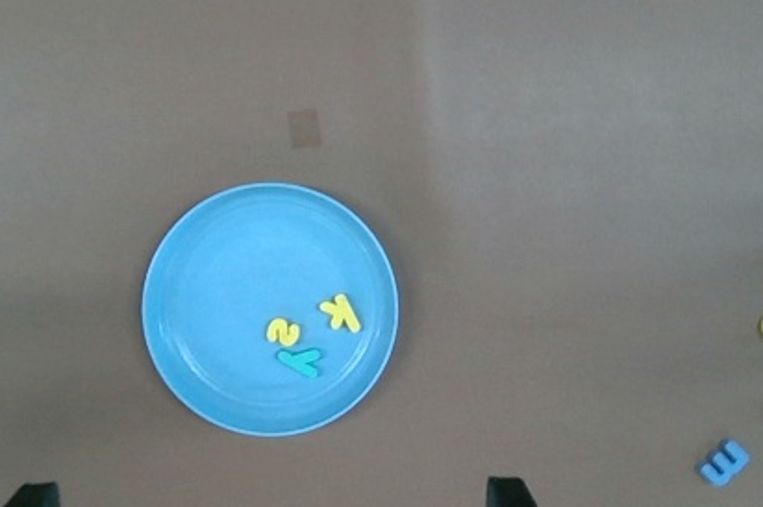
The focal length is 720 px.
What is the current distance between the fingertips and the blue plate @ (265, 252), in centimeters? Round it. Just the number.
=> 41
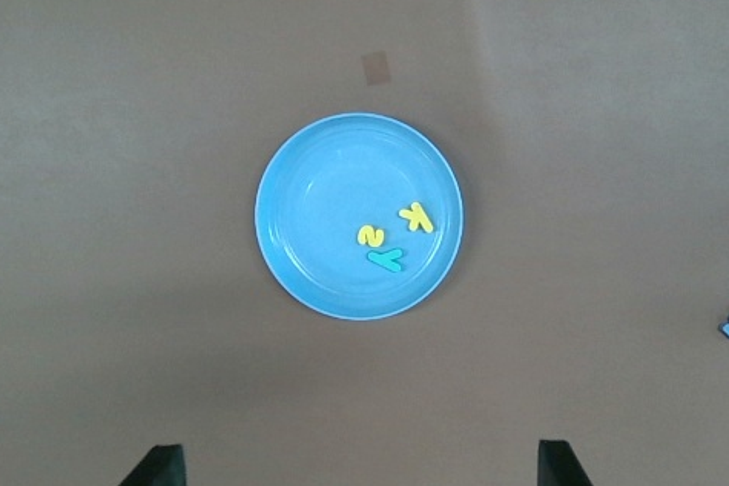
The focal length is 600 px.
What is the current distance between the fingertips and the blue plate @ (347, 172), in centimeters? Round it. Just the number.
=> 43
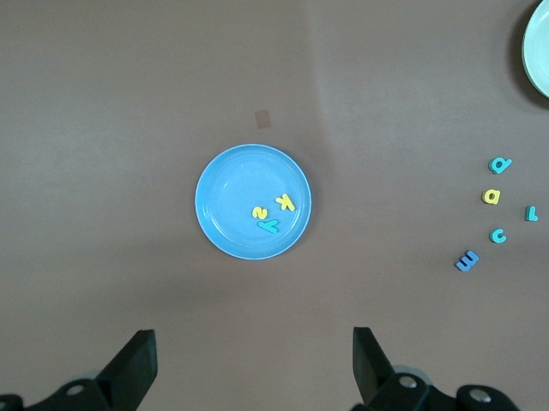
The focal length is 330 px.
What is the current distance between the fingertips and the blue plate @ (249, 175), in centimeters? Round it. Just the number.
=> 43
